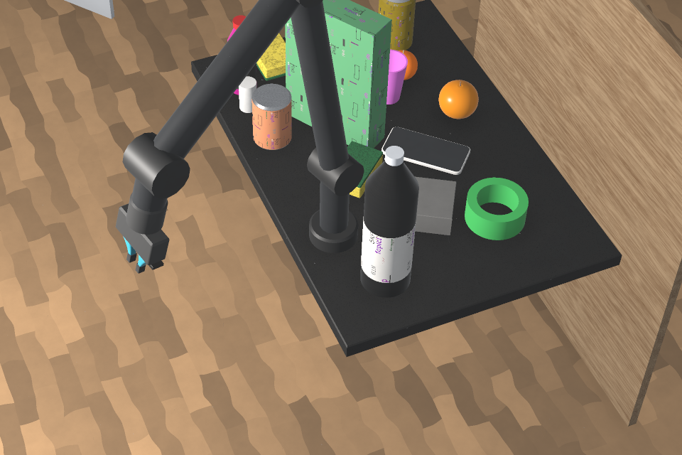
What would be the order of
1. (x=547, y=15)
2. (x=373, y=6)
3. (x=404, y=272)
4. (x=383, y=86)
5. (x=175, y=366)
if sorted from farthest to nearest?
(x=373, y=6)
(x=175, y=366)
(x=547, y=15)
(x=383, y=86)
(x=404, y=272)

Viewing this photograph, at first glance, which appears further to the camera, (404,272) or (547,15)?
(547,15)

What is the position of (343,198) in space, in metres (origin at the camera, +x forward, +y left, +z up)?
(2.373, -0.004, 0.050)

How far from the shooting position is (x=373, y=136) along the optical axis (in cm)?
260.0

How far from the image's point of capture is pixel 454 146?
2626 mm

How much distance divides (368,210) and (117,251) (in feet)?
3.783

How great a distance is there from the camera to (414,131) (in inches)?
104.35

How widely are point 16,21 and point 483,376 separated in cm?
169.2

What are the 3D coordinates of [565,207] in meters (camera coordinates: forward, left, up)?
(2.538, -0.415, 0.037)

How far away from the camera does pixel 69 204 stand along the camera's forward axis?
334.4cm

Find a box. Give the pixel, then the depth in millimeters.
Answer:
(435, 205), 2471 millimeters

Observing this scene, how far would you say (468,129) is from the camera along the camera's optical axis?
8.760 ft

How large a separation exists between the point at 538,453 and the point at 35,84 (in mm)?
1662

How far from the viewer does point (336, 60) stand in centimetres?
250.0

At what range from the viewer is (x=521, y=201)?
2.479 metres

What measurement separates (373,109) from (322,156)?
0.947 ft

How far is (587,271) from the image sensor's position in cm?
245.6

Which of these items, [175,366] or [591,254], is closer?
[591,254]
